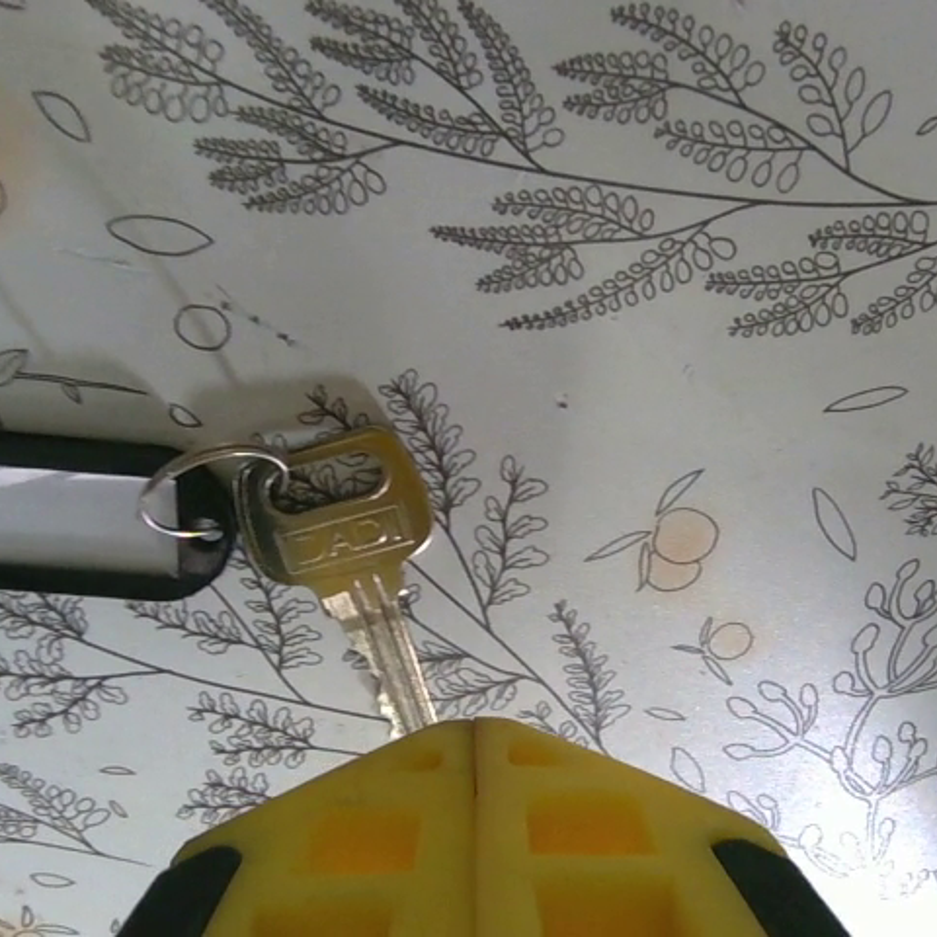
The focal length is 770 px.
Input: If the arms must not cross, with one working from the image's left and the other from its right, which object goes to the left arm, the brass key at pixel column 338, row 526 or the black tag at pixel column 30, row 512?
Output: the black tag
Input: One person says the black tag at pixel column 30, row 512 is left of the brass key at pixel column 338, row 526 in the camera view; another says right. Which word did the mistaken person use: left or right?
Output: right
